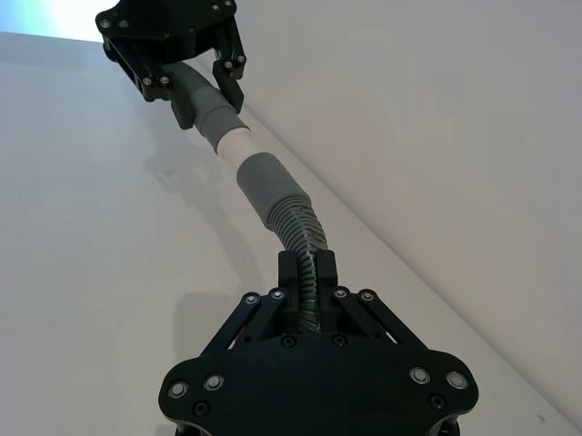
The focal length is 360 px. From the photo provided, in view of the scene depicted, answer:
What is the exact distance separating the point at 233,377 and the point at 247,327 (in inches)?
1.37

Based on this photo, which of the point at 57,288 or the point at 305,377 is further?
the point at 57,288

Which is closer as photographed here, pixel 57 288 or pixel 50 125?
pixel 57 288

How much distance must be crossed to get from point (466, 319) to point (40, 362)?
42.8cm

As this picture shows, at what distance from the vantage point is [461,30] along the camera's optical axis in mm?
338

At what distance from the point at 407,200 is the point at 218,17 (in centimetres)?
30.6

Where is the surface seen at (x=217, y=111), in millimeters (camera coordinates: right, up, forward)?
(-48, 69, 231)

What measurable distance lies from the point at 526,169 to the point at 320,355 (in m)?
0.328

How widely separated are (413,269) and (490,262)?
9.5 centimetres

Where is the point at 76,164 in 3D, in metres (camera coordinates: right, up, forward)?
(-0.249, 0.061, 0.408)

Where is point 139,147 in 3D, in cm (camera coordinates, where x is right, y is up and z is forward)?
(-19.7, 9.0, 45.7)

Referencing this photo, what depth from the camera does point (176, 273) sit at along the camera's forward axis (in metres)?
0.352

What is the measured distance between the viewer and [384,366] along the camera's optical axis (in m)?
0.105

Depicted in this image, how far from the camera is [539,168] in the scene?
0.331 metres

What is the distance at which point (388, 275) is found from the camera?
17.28 inches

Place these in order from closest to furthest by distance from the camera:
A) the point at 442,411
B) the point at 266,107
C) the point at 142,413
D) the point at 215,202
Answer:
the point at 442,411, the point at 142,413, the point at 215,202, the point at 266,107

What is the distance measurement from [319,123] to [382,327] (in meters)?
0.419

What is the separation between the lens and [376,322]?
0.448 feet

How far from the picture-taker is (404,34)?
0.383 metres

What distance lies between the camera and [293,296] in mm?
152

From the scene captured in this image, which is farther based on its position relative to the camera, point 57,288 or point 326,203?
point 326,203

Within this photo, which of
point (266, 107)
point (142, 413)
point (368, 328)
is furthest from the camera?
point (266, 107)

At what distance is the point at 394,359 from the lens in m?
0.107
